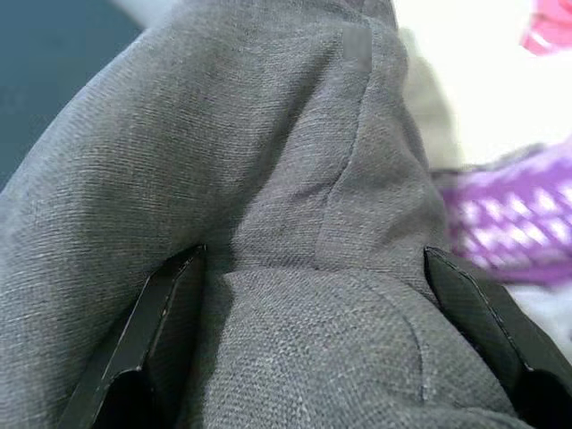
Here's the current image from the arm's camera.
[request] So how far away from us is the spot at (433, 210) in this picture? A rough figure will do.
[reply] About 5 inches
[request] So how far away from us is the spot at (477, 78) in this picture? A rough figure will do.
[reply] About 8 inches
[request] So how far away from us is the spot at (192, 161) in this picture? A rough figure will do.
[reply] About 4 inches
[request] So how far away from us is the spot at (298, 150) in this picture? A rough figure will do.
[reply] About 4 inches
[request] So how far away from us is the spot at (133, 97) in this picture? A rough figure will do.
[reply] About 4 inches
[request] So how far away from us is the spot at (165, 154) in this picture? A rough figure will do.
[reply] About 4 inches
